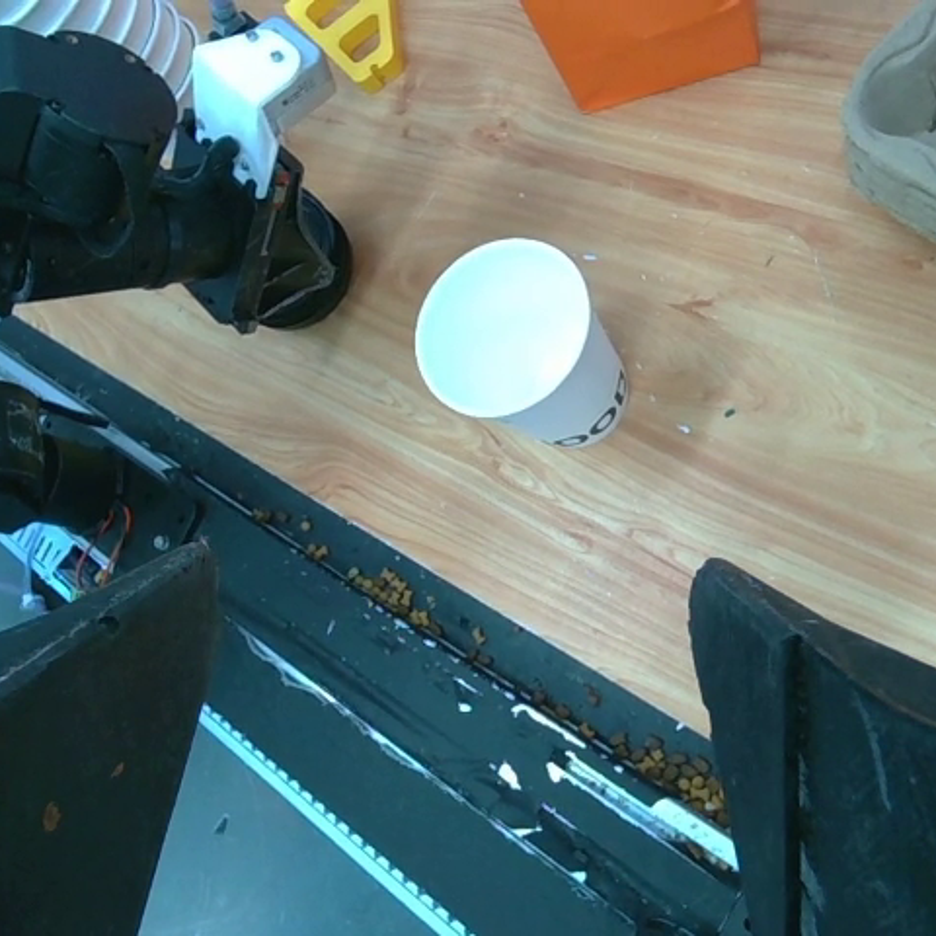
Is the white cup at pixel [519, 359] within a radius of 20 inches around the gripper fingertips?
Yes.

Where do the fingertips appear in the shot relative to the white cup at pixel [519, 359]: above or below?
Below.

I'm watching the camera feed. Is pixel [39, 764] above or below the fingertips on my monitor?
Below.

